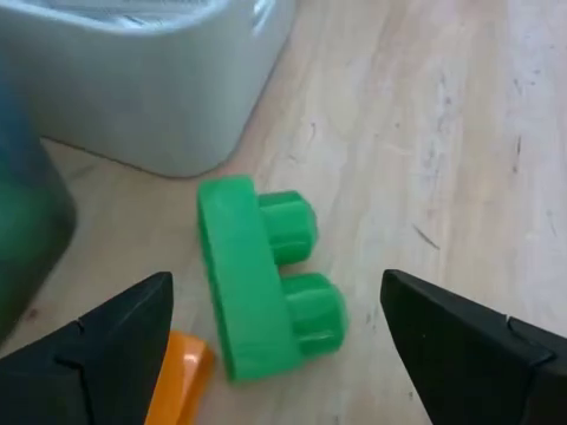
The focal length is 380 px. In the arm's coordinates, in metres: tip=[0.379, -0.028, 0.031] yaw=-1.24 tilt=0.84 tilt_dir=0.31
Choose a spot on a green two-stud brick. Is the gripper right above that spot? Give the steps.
Green two-stud brick: pixel (260, 278)
Spot straight below the gripper: (272, 291)
Error right in the image ≈ -0.003 m
Error up in the image ≈ 0.004 m
Image right, in the arm's axes = (cos(yaw), sin(yaw)) = (cos(-1.24), sin(-1.24)) = (0.325, -0.946)
Image up, in the arm's axes = (-sin(yaw), cos(yaw)) = (0.946, 0.325)
Move = error right · image right + error up · image up = -0.003 · (0.325, -0.946) + 0.004 · (0.946, 0.325) = (0.003, 0.004) m
New position = tip + move = (0.379, -0.028) + (0.003, 0.004) = (0.382, -0.024) m
Distance to move = √(0.003² + 0.004²) = 0.005 m
Lined up (within 0.02 m)? 0.005 < 0.02, so yes
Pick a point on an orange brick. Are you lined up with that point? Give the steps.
Orange brick: pixel (180, 368)
Spot straight below the gripper: (272, 291)
Error right in the image ≈ -0.028 m
Error up in the image ≈ -0.020 m
Image right, in the arm's axes = (cos(yaw), sin(yaw)) = (cos(-1.24), sin(-1.24)) = (0.325, -0.946)
Image up, in the arm's axes = (-sin(yaw), cos(yaw)) = (0.946, 0.325)
Move = error right · image right + error up · image up = -0.028 · (0.325, -0.946) + (-0.020) · (0.946, 0.325) = (-0.028, 0.020) m
New position = tip + move = (0.379, -0.028) + (-0.028, 0.020) = (0.351, -0.008) m
Distance to move = √((-0.028)² + 0.020²) = 0.034 m
Lined up (within 0.02 m)? 0.034 ≥ 0.02, so no
